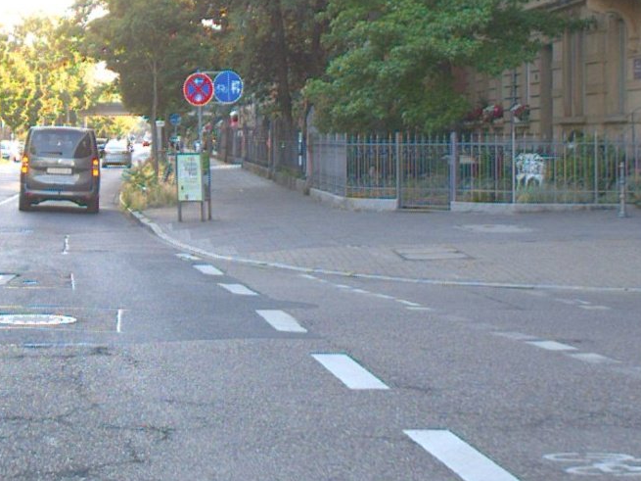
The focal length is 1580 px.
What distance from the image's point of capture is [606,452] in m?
8.24

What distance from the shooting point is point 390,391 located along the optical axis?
9.87 m

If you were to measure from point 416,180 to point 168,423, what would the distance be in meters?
27.6

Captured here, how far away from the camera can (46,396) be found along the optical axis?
9330 millimetres

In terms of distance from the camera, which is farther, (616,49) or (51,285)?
(616,49)

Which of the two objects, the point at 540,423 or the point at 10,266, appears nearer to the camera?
the point at 540,423

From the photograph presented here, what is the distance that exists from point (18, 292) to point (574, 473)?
9.13m

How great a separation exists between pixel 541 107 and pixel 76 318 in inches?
1132

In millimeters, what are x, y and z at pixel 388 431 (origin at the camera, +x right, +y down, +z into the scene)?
(345, 960, 8575)

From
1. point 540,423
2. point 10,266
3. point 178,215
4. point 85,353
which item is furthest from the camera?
point 178,215

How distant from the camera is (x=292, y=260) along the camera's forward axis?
68.2 feet

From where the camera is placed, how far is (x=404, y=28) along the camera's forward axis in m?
32.8

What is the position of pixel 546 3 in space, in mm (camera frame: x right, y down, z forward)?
(5391, -5431, 38745)

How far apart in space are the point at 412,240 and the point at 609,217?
4.95 metres

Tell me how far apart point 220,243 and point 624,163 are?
8.63 m

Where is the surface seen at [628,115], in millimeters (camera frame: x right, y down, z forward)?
(6239, -2464, 33371)

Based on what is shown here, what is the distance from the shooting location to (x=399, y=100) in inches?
1469

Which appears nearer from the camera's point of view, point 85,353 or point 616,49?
point 85,353

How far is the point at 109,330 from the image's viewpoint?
12.8 m

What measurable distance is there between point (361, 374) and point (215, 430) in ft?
7.51

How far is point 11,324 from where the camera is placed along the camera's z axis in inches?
511

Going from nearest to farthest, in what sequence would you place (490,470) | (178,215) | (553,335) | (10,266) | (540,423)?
(490,470) → (540,423) → (553,335) → (10,266) → (178,215)

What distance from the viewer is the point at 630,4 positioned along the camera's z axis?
3237 centimetres
